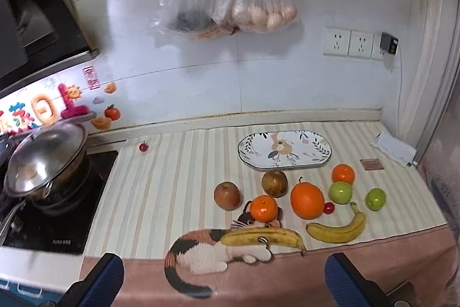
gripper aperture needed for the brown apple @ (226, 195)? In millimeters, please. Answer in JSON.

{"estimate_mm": 65}

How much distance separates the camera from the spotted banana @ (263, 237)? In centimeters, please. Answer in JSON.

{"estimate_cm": 51.6}

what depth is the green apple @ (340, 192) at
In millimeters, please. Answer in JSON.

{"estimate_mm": 560}

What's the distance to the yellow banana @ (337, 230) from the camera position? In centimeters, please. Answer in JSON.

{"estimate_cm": 50.0}

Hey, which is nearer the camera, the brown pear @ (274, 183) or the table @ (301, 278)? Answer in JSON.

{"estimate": "table"}

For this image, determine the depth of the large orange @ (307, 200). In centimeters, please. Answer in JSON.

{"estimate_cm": 53.0}

